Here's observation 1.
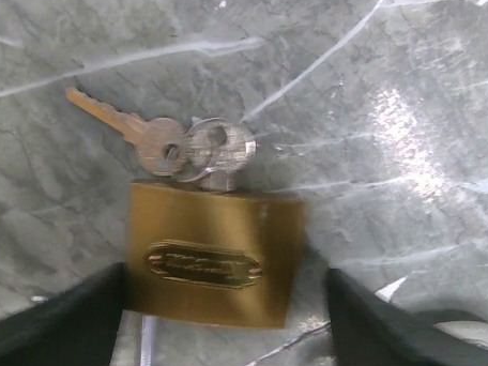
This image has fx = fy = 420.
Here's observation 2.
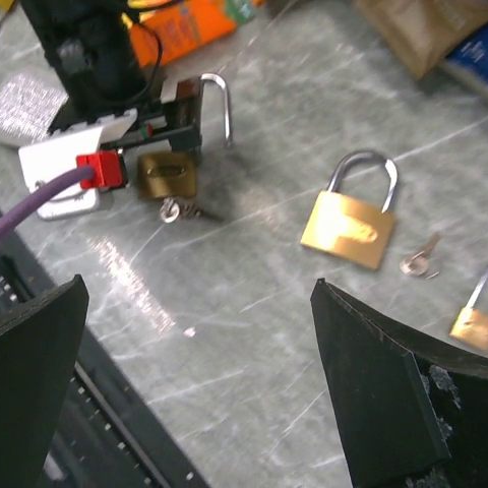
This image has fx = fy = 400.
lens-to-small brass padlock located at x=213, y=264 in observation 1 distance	14 cm
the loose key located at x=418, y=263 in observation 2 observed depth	34 cm
